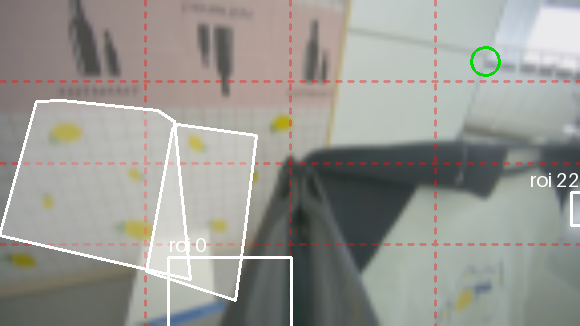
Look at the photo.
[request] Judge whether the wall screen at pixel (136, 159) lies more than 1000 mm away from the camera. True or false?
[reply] false
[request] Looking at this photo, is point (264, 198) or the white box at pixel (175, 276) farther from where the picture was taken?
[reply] point (264, 198)
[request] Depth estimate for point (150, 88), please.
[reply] 583 mm
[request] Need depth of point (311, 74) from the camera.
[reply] 740 mm
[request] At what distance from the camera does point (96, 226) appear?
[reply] 676 mm
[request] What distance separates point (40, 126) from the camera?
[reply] 520 mm
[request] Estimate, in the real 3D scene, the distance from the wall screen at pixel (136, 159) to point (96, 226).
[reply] 267 mm
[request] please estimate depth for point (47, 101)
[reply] 506 mm
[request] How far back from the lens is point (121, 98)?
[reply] 566 mm
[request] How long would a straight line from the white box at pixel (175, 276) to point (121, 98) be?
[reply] 533 mm
